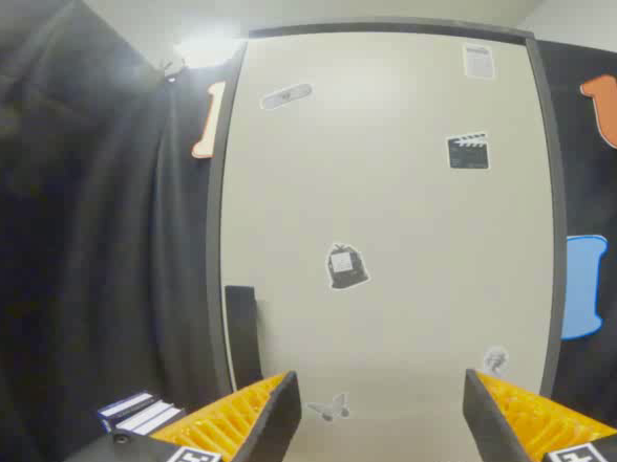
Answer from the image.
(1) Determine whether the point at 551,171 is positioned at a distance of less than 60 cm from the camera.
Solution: yes
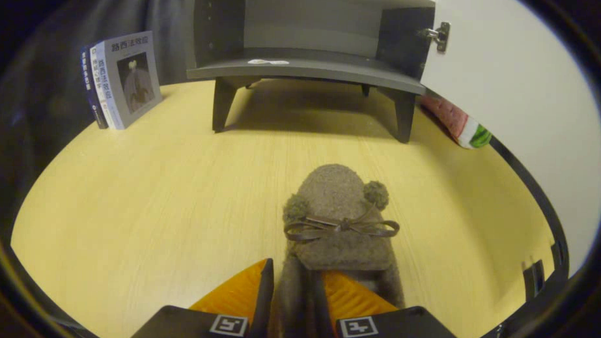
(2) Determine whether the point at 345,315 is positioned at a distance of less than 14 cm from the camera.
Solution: yes
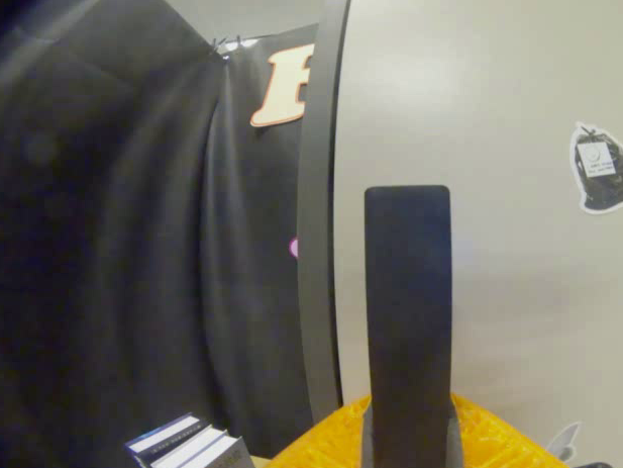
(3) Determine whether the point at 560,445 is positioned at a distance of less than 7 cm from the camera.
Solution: no
